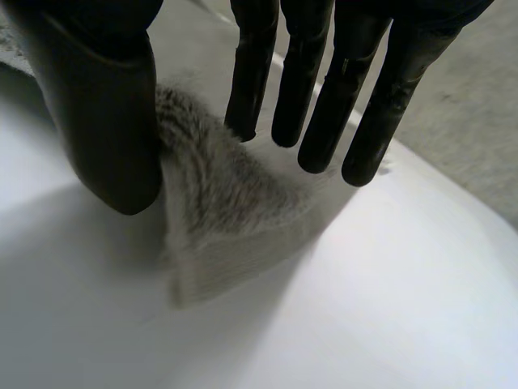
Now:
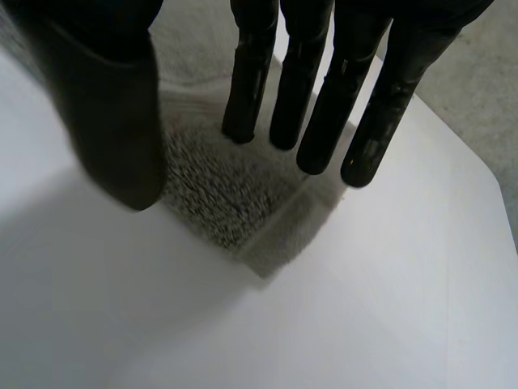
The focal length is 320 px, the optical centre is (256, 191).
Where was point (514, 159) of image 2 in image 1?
out of view
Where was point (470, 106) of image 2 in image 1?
[470, 159]
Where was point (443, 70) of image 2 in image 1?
[437, 127]
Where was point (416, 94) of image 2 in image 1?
[414, 152]
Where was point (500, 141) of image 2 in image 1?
[506, 190]
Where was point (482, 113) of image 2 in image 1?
[483, 164]
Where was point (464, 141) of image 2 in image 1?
[470, 193]
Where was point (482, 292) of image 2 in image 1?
out of view
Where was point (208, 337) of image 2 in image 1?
out of view
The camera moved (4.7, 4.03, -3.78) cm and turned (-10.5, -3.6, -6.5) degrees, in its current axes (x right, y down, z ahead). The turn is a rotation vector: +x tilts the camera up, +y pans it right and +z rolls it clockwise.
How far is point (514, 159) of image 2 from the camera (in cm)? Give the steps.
In image 1: out of view, so can't triangulate
Depth ≈ 57.4 cm
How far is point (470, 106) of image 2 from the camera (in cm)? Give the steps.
In image 1: (470, 159)
Lens distortion: small
Corrected for the turn = (470, 159) rotated by (10.5, 3.6, 6.5) degrees = (513, 123)
Parallax in x = 513 − 470 = 43 px
Pixels from centre = 513 − 256 = 257 px
Depth = (focal length × move right − pixels from centre × move ahead) ÷ parallax = (320 × 4.7 − 257 × (-3.78)) ÷ 43 = (1504 − (-971.46)) ÷ 43 = 2475.46 ÷ 43 = 57.6 cm
